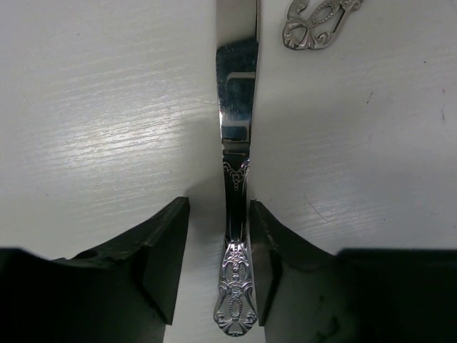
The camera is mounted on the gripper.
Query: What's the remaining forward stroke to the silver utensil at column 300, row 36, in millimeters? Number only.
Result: 49
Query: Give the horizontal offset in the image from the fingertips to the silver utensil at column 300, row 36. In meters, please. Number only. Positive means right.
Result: 0.039
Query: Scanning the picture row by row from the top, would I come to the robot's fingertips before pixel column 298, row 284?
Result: yes
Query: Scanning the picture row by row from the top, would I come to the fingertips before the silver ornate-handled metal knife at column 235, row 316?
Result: yes
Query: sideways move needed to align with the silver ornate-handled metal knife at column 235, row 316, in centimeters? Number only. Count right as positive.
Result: 1.1
